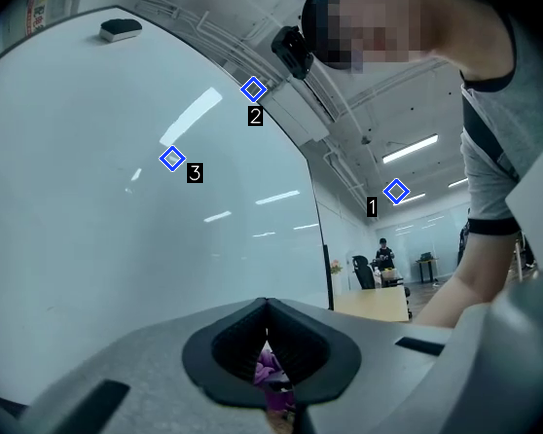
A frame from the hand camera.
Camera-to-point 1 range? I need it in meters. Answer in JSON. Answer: {"answer_m": 4.32}
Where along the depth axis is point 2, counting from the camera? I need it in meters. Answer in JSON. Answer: {"answer_m": 1.60}
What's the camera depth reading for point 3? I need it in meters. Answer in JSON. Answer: {"answer_m": 0.21}
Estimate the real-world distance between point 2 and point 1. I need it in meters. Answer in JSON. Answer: {"answer_m": 5.37}
